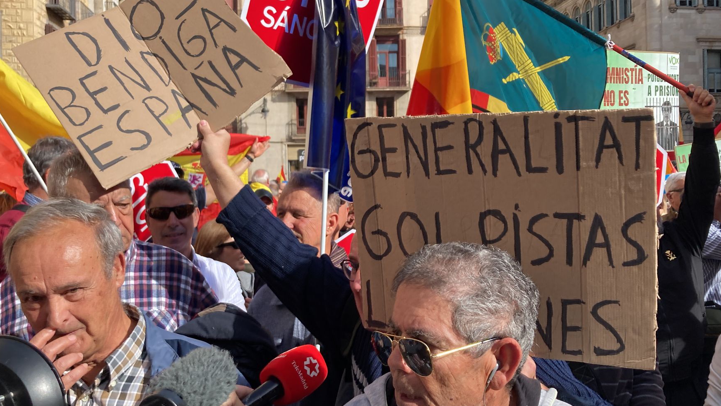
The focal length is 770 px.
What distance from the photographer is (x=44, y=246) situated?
2137 millimetres

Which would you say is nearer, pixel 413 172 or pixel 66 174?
pixel 413 172

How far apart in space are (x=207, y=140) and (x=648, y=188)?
1645 mm

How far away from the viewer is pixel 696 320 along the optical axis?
3.65m

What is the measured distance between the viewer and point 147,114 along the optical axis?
2945 mm

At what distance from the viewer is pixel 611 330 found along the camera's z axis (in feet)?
6.54

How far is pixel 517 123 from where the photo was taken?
2.06 m

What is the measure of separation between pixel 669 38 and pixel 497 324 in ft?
126

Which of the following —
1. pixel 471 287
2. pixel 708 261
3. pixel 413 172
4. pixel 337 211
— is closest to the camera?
pixel 471 287

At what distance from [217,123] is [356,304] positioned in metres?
0.95

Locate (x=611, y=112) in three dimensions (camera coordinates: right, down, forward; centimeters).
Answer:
(63, -23, 191)

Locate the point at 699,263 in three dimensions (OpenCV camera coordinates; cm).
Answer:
(163, 29, 368)

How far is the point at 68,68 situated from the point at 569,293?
206 cm

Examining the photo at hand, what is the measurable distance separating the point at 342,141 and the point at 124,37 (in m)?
1.35

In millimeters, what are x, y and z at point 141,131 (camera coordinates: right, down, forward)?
(-834, -273, 2916)

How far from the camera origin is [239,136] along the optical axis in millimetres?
10053

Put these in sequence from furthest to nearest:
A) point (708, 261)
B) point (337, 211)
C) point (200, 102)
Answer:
point (708, 261), point (337, 211), point (200, 102)

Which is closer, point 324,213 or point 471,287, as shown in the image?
point 471,287

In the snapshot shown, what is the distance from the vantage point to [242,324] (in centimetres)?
245

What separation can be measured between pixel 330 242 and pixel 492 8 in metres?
1.68

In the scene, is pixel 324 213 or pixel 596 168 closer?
pixel 596 168

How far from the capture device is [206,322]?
244cm

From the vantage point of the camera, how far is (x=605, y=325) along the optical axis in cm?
200
